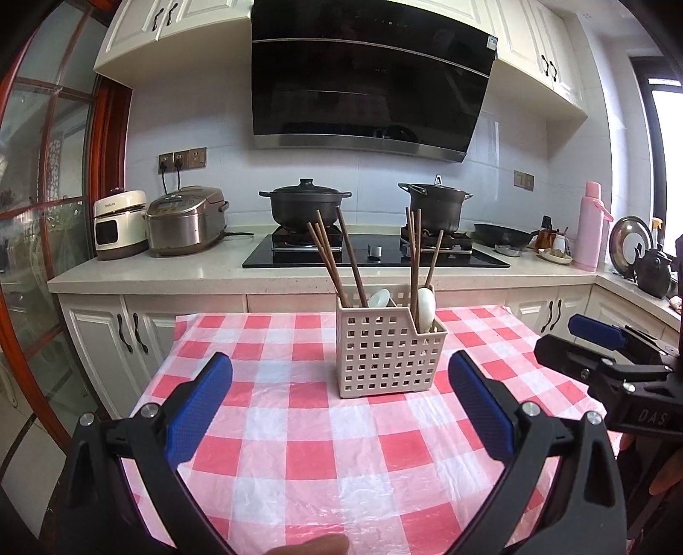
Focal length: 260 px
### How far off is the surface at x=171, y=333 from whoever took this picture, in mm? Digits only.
599

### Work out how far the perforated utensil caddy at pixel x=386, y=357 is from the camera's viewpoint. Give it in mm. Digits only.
334

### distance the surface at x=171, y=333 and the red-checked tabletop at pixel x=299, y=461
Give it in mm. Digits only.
543

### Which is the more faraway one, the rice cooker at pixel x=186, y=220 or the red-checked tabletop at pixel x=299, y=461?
rice cooker

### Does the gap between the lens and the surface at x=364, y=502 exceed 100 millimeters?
Yes

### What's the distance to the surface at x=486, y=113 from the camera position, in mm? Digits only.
1024

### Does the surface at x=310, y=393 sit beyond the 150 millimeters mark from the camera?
Yes

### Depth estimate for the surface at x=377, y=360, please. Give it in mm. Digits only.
333

